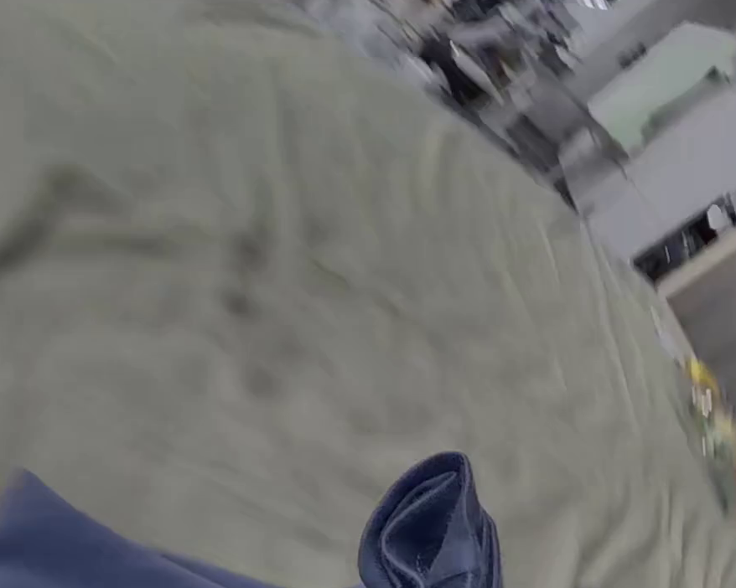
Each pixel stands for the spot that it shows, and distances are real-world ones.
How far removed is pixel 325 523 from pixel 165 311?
0.126m

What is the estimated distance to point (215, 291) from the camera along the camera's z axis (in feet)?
0.821

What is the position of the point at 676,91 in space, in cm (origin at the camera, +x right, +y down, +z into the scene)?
(233.0, -183.4, 320.2)

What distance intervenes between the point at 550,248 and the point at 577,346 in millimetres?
237

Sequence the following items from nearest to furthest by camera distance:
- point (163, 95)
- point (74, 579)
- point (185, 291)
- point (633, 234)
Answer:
point (74, 579)
point (185, 291)
point (163, 95)
point (633, 234)

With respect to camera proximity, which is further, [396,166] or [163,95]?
[396,166]

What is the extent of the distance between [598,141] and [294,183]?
14.287ft

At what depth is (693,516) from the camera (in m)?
0.429

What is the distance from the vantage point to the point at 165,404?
7.46 inches

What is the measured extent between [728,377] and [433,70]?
11.150ft

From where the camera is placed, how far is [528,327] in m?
0.453

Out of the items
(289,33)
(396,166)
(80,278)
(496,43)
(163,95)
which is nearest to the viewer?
(80,278)

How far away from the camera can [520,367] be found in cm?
39.1

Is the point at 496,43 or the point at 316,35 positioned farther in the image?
the point at 496,43

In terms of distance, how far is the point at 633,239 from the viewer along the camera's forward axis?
275.7 cm

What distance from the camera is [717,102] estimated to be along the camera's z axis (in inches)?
112.24

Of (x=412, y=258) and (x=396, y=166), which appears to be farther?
(x=396, y=166)

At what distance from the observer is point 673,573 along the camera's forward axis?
0.325 m

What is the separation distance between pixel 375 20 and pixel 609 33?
2.570m

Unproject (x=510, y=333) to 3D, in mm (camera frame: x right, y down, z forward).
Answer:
(129, 34, 420)

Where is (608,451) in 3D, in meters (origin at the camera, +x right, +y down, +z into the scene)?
(0.227, 0.141, 0.393)

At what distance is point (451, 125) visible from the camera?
843mm

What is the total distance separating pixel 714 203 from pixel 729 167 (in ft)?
1.001
